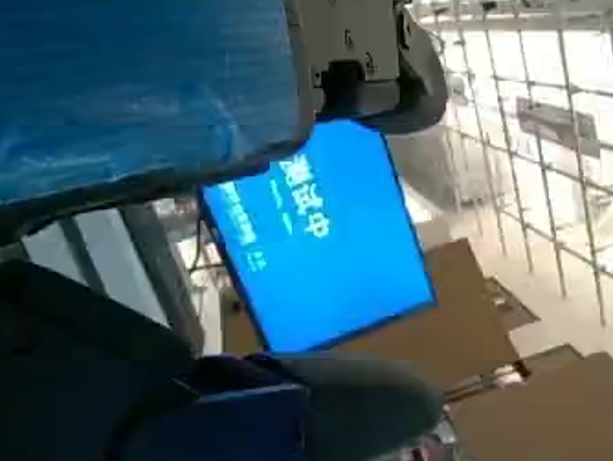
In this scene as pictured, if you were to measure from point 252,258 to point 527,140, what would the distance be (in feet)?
14.37

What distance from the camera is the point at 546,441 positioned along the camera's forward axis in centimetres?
282.8

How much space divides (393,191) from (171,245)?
421mm

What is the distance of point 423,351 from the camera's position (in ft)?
14.52

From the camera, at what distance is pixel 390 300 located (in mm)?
1375

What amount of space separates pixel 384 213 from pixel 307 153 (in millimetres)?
182

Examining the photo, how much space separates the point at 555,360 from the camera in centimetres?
439.9

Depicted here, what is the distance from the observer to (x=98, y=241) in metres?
1.07

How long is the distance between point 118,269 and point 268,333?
1.216ft

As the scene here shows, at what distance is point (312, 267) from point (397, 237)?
0.17m

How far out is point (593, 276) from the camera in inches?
189.67

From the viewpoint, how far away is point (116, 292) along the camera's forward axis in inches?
42.85

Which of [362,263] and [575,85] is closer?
[362,263]

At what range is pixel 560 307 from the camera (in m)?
4.93

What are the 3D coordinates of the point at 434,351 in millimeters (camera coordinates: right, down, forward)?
(795, 758, 4429)

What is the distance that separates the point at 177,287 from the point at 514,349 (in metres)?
3.61

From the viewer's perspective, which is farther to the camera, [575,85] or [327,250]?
[575,85]

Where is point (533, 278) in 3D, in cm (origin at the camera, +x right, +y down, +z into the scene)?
(172.8, 36.8, 544.9)

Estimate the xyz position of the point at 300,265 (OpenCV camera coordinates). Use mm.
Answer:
(-11, 66, 1330)

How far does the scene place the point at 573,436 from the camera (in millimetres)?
2803
